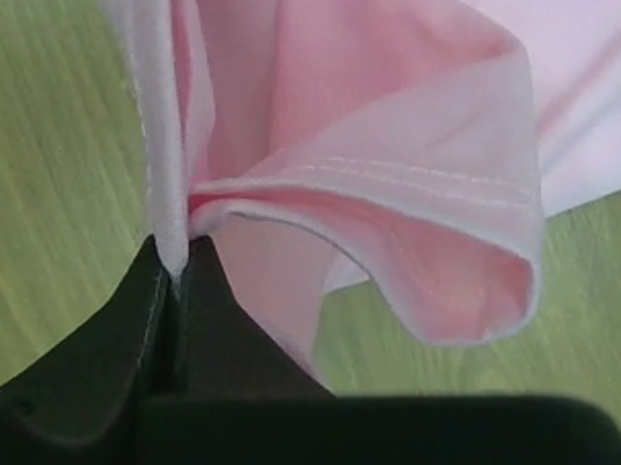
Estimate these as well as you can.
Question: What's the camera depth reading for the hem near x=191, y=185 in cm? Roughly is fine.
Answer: 14

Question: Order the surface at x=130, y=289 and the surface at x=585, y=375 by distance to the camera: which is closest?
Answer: surface at x=130, y=289

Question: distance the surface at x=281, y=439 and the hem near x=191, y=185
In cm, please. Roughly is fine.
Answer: 11

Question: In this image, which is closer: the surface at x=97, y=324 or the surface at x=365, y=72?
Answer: surface at x=97, y=324

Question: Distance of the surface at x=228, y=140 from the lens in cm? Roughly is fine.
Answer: 27

